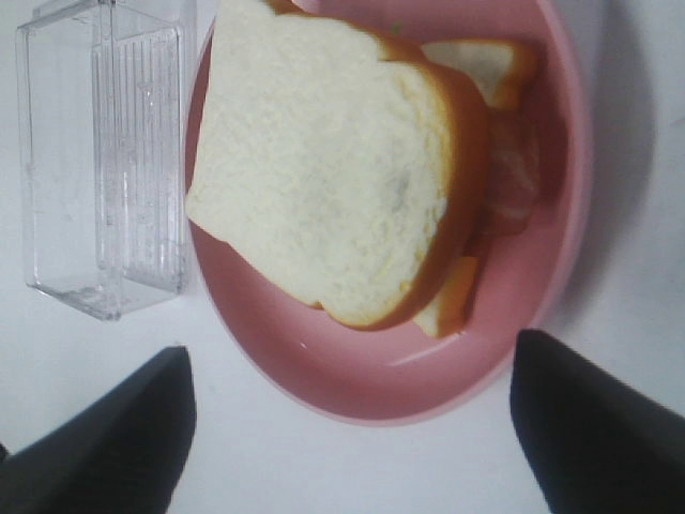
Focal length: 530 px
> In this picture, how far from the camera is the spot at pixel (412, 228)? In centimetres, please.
16.2
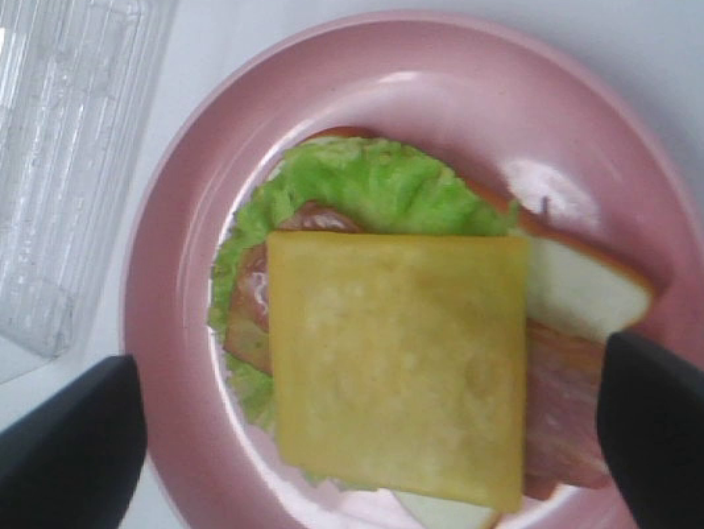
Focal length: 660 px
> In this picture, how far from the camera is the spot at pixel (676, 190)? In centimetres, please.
17.5
